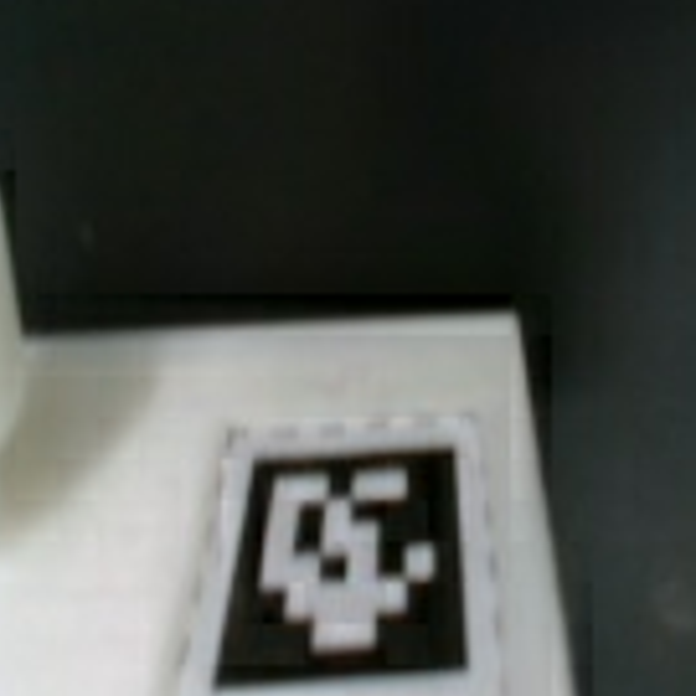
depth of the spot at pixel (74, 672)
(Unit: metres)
Approximately 0.064m
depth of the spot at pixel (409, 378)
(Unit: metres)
Approximately 0.083m
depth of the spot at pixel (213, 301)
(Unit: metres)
Approximately 0.100m
